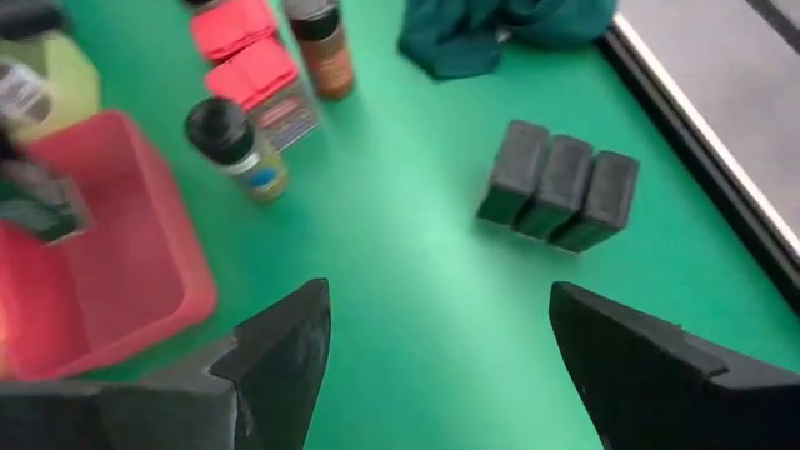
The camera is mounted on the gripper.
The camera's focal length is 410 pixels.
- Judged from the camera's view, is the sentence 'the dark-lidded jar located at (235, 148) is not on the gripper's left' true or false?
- False.
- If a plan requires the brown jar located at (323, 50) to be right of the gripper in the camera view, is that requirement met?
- No.
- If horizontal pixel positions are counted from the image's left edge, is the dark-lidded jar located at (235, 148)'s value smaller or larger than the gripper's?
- Smaller.
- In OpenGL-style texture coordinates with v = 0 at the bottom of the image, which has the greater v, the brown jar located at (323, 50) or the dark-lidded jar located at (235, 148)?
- The brown jar.
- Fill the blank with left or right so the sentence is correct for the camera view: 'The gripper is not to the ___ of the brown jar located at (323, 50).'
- Left.
